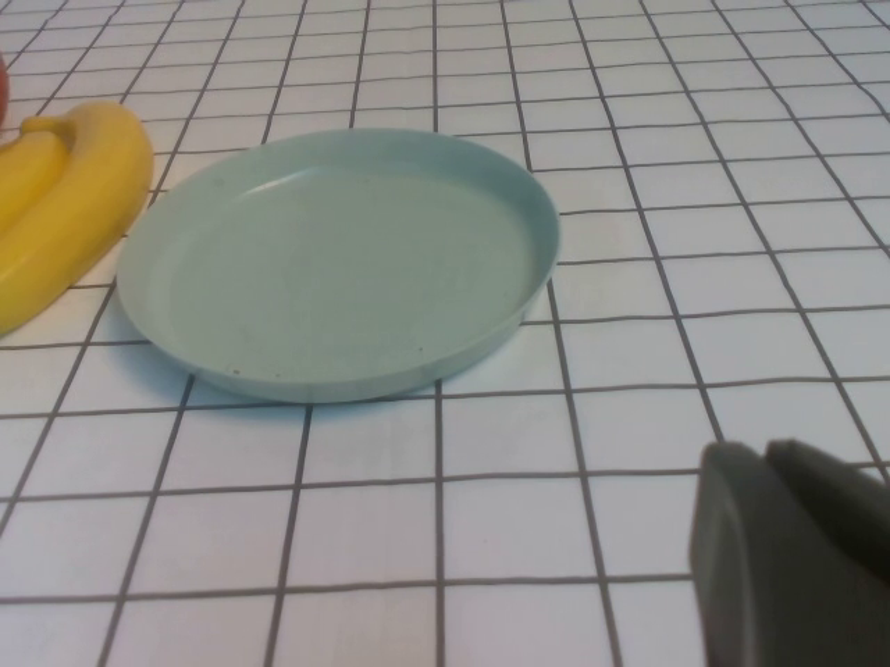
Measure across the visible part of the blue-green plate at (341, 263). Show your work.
Actual span: about 19.2 cm
Opposite edges: (117, 266), (552, 266)
Span in pixels = 552 - 117 = 435 px
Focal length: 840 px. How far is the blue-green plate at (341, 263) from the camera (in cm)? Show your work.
Depth = focal length * actual span / span in pixels = 840 * 19.2 / 435 = 37.1 cm
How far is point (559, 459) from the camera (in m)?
0.303
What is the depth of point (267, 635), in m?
0.255
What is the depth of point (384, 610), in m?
0.259
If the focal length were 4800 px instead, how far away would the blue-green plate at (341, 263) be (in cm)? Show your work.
Depth = focal length * actual span / span in pixels = 4800 * 19.2 / 435 = 211.9 cm
